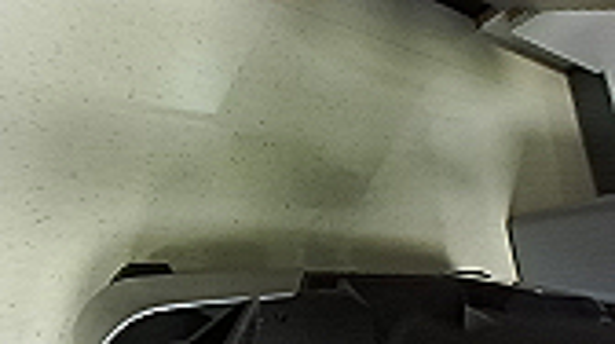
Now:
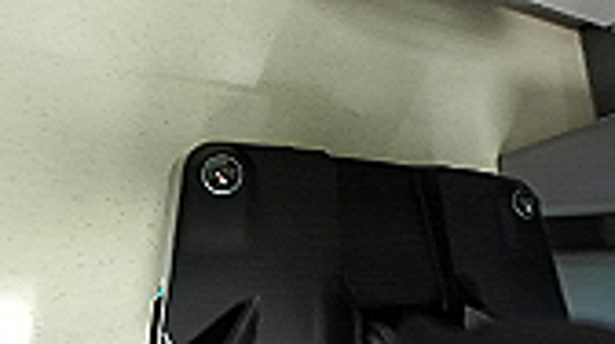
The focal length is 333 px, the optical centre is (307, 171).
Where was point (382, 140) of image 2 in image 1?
[384, 208]
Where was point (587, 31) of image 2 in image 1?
[574, 74]
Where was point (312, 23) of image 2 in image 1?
[297, 57]
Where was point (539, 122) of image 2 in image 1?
[541, 175]
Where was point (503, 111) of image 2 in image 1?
[507, 164]
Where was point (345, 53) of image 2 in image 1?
[337, 95]
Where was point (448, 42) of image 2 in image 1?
[448, 83]
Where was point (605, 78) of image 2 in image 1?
[598, 126]
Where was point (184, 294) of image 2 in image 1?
out of view
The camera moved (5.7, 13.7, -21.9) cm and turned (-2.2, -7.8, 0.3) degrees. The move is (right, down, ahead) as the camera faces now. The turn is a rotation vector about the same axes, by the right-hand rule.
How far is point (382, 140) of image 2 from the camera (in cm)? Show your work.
Match in image 1: (384, 208)
Lens distortion: small
Corrected for the turn = (384, 208) rotated by (2.2, 7.8, -0.3) degrees = (433, 196)
Shift in y = 196 - 140 = 56 px
Pixels from centre = 196 - 171 = 25 px
Depth = (focal length × move down - pixels from centre × move ahead) / shift = (333 × 13.7 - 25 × (-21.9)) / 56 = (4562.1 - (-547.5)) / 56 = 5109.6 / 56 = 91.2 cm
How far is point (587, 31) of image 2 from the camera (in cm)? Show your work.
Match in image 1: (574, 74)
Lens distortion: small
Corrected for the turn = (574, 74) rotated by (2.2, 7.8, -0.3) degrees = (662, 44)
Shift in x = 662 - 587 = 75 px
Pixels from centre = 662 - 307 = 355 px
Depth = (focal length × move right - pixels from centre × move ahead) / shift = (333 × 5.7 - 355 × (-21.9)) / 75 = (1898.1 - (-7774.5)) / 75 = 9672.6 / 75 = 129.0 cm
